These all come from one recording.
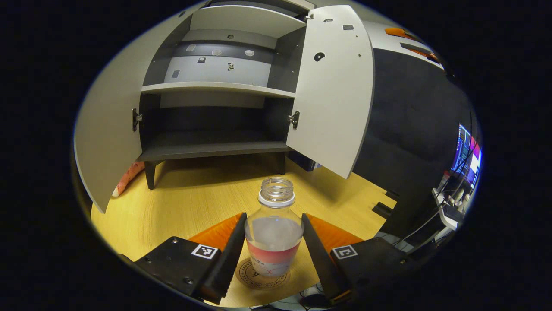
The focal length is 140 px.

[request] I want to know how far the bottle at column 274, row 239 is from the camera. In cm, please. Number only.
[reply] 9.3
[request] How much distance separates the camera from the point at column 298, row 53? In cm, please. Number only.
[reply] 35.8
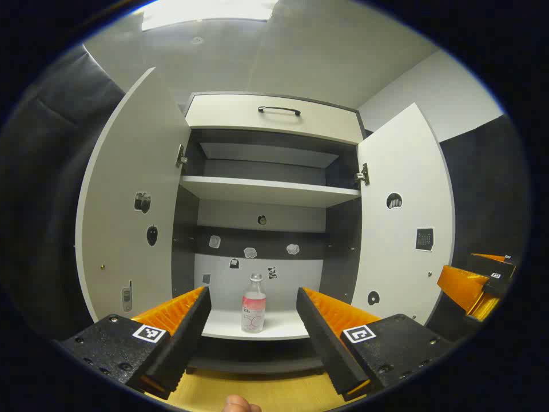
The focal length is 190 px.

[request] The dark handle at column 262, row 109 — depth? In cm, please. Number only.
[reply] 41.6
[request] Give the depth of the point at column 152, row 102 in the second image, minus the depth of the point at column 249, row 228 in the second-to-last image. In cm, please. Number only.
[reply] 9.0
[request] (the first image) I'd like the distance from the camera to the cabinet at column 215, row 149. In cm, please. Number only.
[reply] 32.8
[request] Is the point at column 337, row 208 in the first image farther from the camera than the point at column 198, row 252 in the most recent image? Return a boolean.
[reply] false
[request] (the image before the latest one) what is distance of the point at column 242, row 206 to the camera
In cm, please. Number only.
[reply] 31.1
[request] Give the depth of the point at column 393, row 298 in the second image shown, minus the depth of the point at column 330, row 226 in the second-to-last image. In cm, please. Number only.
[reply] 13.9
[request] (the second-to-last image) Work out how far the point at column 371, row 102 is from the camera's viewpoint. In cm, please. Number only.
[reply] 20.7
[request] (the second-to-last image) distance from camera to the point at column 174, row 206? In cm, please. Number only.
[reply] 25.2
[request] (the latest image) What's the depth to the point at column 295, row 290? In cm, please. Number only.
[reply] 60.8
